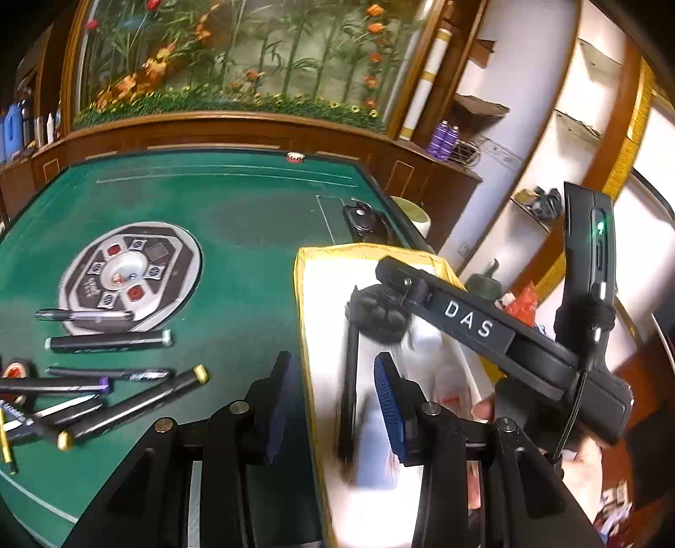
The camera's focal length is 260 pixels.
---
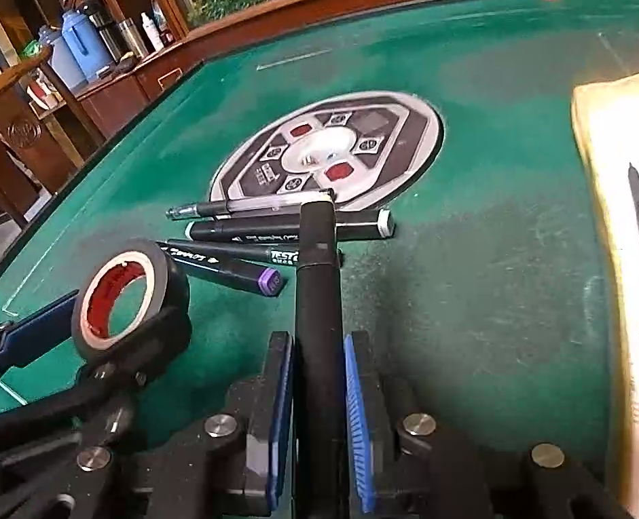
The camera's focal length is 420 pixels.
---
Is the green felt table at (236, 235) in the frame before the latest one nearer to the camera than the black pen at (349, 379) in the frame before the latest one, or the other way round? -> the black pen
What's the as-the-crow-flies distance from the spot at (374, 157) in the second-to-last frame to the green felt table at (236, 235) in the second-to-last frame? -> roughly 118.9 centimeters
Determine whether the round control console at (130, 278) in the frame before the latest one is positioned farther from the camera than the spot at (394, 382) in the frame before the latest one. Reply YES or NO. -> YES
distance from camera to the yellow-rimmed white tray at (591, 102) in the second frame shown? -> roughly 19.9 centimeters
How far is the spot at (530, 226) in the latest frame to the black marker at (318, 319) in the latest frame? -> roughly 13.5 centimeters
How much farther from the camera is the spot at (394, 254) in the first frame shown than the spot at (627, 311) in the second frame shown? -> 18.6 centimeters
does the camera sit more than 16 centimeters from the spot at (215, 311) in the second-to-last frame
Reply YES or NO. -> YES
